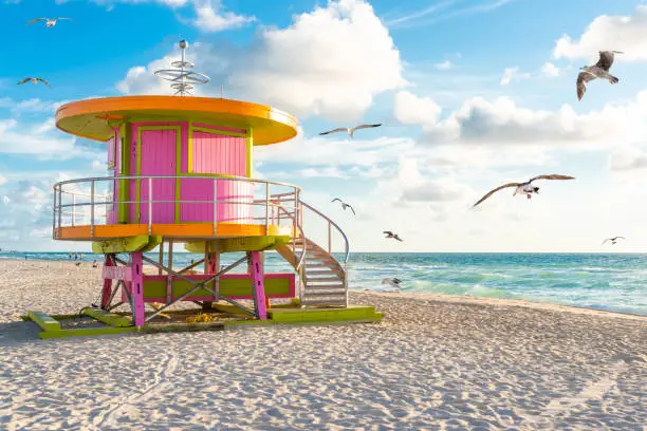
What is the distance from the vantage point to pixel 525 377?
9.21 meters

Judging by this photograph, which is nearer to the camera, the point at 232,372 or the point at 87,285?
the point at 232,372

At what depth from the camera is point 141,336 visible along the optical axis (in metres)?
12.6

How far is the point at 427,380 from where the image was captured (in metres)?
8.80

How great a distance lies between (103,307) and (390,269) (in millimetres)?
51665

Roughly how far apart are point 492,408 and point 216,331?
7368 mm

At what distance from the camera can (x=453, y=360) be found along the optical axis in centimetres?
1037

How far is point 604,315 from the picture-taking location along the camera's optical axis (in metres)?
21.9

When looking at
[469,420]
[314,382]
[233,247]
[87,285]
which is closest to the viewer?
[469,420]

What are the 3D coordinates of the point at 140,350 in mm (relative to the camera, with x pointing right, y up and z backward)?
(-3267, -2401, -10977)

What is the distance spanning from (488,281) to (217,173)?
40720 millimetres

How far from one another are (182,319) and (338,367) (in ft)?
22.9

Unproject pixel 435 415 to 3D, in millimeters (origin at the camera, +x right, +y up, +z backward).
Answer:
(1285, -2308, -7098)

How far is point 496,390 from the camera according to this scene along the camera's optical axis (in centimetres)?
836

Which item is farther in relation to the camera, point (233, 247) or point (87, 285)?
point (87, 285)

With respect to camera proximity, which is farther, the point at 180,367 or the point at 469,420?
the point at 180,367

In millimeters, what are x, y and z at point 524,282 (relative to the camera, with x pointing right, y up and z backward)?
(16393, -5464, -50156)

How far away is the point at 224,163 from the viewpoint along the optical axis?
14.1 m

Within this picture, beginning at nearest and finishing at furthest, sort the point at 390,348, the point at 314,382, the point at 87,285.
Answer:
the point at 314,382, the point at 390,348, the point at 87,285

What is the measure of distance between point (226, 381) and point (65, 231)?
7491 mm

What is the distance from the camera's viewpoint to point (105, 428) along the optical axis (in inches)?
257

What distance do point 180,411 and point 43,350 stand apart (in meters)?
5.07

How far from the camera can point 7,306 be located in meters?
19.4
